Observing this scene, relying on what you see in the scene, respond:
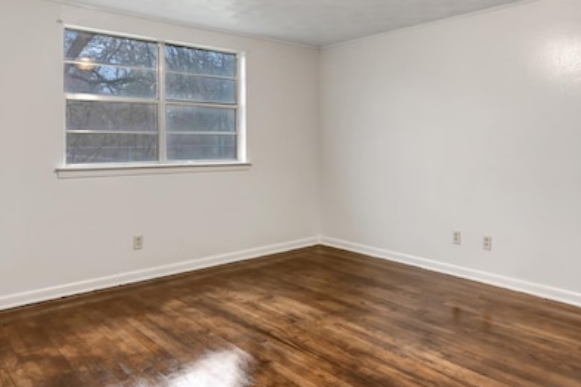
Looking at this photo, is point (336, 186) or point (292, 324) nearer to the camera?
point (292, 324)

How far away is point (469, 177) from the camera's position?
3930 millimetres

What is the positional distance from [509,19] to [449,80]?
75cm

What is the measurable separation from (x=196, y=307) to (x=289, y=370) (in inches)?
50.3

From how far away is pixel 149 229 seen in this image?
14.6 ft

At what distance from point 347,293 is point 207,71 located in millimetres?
2698

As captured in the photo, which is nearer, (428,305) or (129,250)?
(428,305)

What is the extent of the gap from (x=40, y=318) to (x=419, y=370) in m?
2.71

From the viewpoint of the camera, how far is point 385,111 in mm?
4693

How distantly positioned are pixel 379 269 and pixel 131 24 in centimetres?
324

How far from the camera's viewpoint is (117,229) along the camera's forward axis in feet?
14.0

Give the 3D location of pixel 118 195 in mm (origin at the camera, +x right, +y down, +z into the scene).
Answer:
(-1476, 4, 4258)

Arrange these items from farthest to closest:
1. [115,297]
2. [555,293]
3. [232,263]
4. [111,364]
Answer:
[232,263] → [115,297] → [555,293] → [111,364]

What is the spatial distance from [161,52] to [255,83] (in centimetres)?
100

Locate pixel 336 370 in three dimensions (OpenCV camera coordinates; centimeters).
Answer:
(27, 96, 252)

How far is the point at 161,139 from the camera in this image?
455 centimetres

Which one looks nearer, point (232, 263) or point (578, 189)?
point (578, 189)

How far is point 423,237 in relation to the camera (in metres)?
4.40

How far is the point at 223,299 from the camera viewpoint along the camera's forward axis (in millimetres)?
3790

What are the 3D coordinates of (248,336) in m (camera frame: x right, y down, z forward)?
(-0.25, 0.91, 3.05)

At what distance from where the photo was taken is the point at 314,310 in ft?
11.3

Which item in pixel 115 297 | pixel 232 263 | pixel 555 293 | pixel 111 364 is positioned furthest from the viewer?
pixel 232 263

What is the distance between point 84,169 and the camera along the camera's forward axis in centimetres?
407
